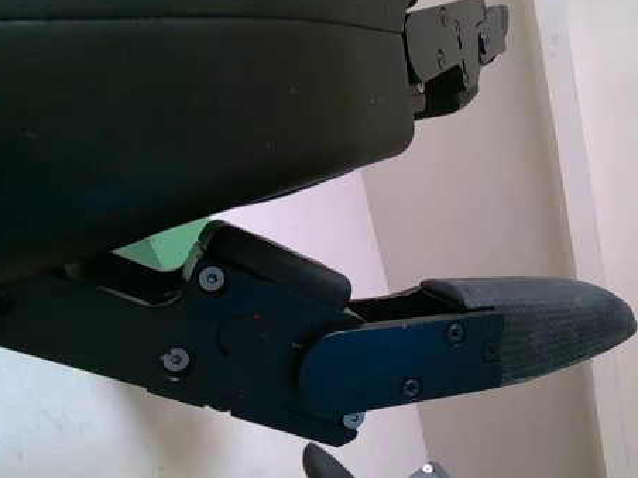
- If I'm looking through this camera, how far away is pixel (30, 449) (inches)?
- Pixel (30, 449) sits about 8.1 in away.
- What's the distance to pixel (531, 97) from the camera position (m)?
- About 0.545 m.
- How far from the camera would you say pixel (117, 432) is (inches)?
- Looks like 9.6 in.
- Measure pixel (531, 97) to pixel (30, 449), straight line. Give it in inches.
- It's about 20.2 in.
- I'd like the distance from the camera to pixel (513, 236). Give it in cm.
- Maybe 58.0 cm.
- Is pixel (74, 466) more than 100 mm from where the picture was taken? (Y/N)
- Y.
